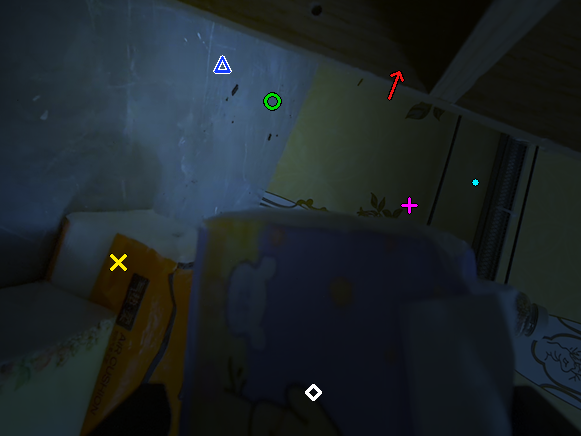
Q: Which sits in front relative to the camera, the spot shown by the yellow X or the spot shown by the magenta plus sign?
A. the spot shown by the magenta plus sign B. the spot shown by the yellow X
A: B
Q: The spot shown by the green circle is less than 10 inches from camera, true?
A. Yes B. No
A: B
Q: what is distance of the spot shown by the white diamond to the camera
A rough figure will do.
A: 3 inches
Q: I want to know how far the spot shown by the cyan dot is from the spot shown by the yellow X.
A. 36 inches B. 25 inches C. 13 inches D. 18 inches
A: B
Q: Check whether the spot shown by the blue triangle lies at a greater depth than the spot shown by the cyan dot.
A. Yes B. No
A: B
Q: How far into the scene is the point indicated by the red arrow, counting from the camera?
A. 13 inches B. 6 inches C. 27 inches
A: B
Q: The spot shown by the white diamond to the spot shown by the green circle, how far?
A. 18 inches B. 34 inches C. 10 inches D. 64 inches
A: A
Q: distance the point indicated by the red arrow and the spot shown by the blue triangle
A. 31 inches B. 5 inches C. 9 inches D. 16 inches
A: C
